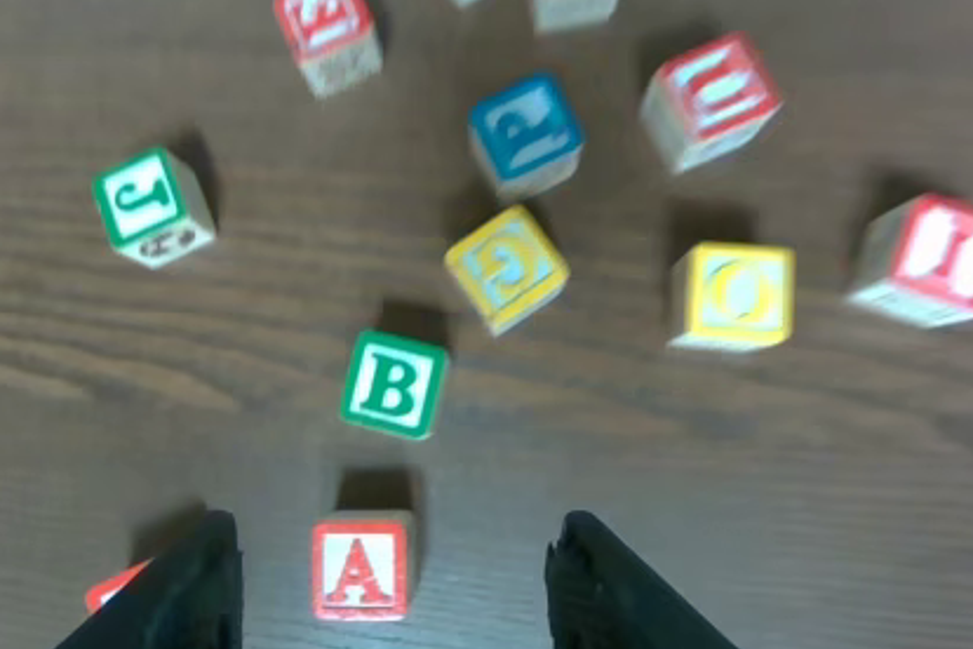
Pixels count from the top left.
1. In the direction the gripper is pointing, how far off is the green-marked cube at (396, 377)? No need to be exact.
141 millimetres
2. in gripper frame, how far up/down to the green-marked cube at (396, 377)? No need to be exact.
down by 65 millimetres
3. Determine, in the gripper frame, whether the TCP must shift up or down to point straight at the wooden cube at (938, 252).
down
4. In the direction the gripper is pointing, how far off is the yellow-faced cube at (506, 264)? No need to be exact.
158 millimetres
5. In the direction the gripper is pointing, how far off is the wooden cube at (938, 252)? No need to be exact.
143 millimetres
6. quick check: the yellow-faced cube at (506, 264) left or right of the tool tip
right
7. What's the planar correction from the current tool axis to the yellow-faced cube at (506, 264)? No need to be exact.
right by 39 millimetres, then down by 32 millimetres
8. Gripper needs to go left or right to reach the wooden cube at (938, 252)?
right
